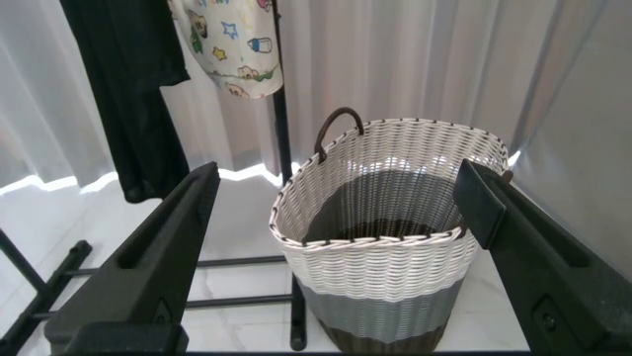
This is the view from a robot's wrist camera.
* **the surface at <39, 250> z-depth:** 1045 millimetres
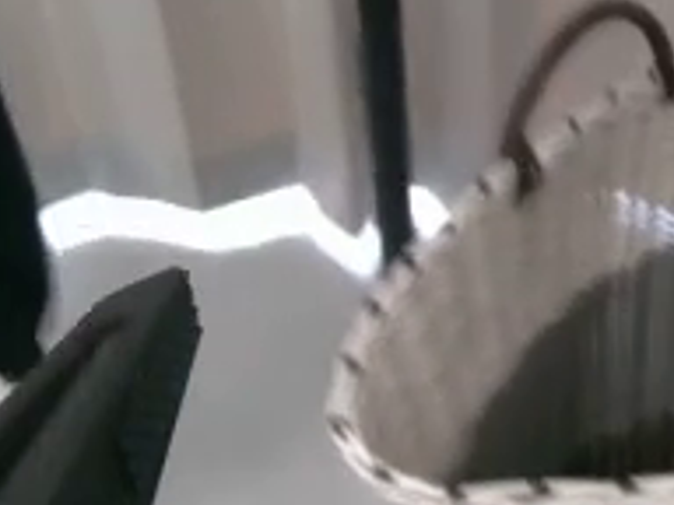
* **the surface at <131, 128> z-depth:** 1416 millimetres
